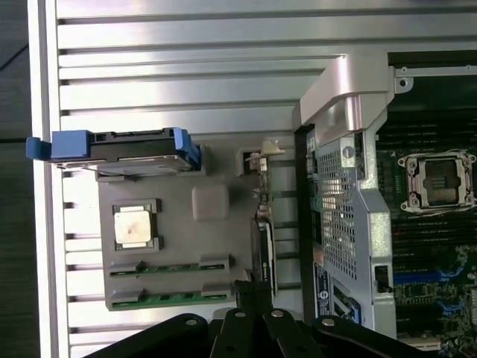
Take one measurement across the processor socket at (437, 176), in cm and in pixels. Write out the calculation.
Physical size ~ 7.4 cm
Opposite edges: (436, 154), (440, 212)
Size in the image = sqrt((440 - 436)**2 + (212 - 154)**2) = 58 px
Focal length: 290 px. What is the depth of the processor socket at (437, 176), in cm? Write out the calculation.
Distance from the camera = focal length * physical size / size in the image = 290 * 7.4 / 58 = 37.0 cm
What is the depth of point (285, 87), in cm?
38.7
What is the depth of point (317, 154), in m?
0.326
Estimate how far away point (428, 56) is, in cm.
21.9
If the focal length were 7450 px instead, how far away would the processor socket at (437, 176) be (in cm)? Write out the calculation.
Distance from the camera = focal length * physical size / size in the image = 7450 * 7.4 / 58 = 950.5 cm
